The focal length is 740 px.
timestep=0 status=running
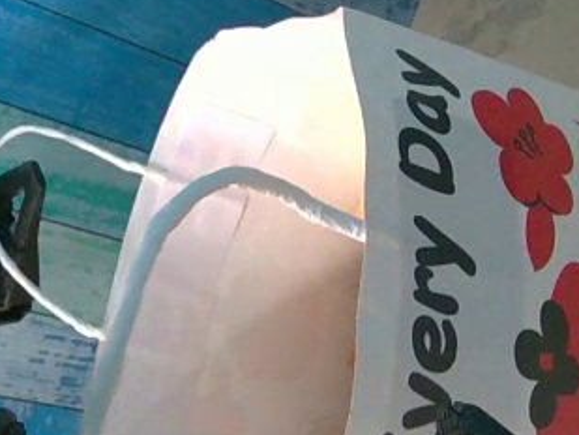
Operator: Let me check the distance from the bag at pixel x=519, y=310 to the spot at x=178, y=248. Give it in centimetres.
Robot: 17.3 centimetres.
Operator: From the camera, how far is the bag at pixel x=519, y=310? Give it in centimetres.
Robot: 18.9 centimetres.
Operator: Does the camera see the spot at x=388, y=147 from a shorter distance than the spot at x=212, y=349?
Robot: Yes.
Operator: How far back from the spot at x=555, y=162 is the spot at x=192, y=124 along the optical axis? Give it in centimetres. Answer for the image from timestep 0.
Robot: 10.1 centimetres.
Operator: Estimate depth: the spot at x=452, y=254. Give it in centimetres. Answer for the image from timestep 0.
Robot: 17.9 centimetres.
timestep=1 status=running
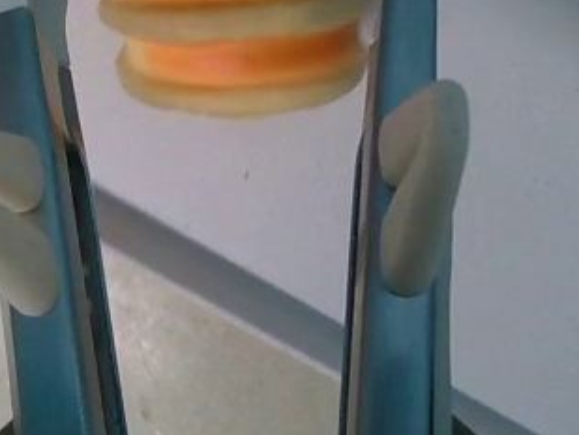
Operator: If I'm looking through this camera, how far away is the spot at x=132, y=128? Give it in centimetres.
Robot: 19.5 centimetres.
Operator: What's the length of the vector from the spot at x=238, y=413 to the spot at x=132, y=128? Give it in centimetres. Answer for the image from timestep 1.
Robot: 9.9 centimetres.
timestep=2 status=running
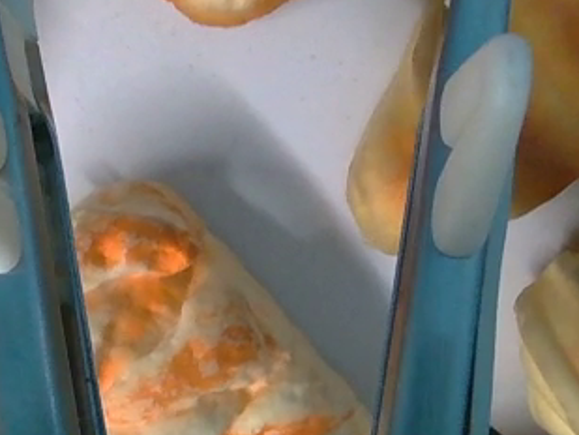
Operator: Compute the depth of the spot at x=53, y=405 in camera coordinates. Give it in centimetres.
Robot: 7.5 centimetres.
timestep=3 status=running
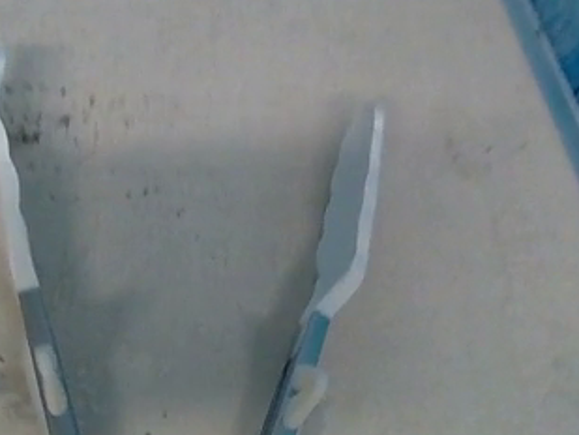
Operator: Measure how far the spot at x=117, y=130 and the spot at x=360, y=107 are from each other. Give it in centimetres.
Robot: 10.7 centimetres.
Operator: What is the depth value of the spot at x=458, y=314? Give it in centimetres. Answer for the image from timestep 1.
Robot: 22.5 centimetres.
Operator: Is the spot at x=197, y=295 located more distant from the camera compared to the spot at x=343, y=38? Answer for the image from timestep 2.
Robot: No.
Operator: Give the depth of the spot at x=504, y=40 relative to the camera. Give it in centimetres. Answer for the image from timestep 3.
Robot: 36.8 centimetres.
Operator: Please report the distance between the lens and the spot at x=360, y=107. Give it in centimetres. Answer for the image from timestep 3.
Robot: 32.1 centimetres.
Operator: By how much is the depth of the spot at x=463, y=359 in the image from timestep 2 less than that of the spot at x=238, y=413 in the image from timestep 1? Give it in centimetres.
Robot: 16.0 centimetres.
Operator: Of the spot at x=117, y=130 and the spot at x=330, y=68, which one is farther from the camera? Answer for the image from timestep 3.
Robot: The spot at x=330, y=68.
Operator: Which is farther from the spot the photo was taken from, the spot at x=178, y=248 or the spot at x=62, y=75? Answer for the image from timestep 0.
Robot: The spot at x=62, y=75.
